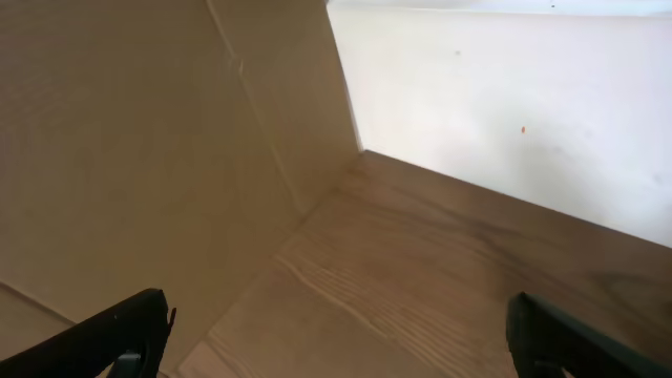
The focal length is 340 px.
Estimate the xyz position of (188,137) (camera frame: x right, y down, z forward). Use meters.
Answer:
(-0.221, -0.077, 0.500)

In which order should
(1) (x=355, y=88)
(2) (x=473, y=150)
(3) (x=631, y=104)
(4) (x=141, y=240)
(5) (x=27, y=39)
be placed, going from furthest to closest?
(1) (x=355, y=88), (2) (x=473, y=150), (4) (x=141, y=240), (3) (x=631, y=104), (5) (x=27, y=39)

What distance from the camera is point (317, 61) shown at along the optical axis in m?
0.65

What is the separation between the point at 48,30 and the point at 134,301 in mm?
411

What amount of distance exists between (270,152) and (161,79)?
22.9 cm

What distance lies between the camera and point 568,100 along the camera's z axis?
0.47 m

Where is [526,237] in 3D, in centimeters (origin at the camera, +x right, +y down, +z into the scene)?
(33.4, 8.6, 60.2)

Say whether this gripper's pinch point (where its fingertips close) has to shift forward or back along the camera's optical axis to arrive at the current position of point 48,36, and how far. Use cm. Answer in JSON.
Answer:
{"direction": "forward", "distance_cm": 25.4}

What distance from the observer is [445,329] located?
1.768ft

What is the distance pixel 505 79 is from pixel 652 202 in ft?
0.92

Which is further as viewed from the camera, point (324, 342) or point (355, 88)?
point (355, 88)

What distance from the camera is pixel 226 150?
0.56 metres

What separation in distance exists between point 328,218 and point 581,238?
0.47m

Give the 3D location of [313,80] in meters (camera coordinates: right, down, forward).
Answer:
(-0.049, -0.211, 0.660)

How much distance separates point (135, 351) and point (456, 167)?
2.286 ft

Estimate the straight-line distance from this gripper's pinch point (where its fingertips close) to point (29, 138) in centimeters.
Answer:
43.5

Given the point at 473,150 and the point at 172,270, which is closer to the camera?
the point at 172,270

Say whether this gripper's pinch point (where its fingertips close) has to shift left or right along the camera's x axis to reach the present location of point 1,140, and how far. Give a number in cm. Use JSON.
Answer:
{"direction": "left", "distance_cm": 34.5}

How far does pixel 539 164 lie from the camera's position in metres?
0.57

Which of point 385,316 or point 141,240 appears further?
point 385,316

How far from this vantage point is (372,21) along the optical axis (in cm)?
58.1

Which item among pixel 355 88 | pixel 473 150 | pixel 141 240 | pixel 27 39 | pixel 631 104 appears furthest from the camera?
pixel 355 88

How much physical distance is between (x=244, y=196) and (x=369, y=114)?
333 millimetres

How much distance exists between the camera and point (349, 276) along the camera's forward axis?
0.65m

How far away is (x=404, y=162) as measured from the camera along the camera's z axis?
80.3 centimetres

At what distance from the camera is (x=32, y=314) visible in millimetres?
418

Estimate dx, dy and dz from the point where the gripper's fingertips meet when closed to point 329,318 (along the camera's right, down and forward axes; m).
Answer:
(-0.016, 0.194, 0.504)
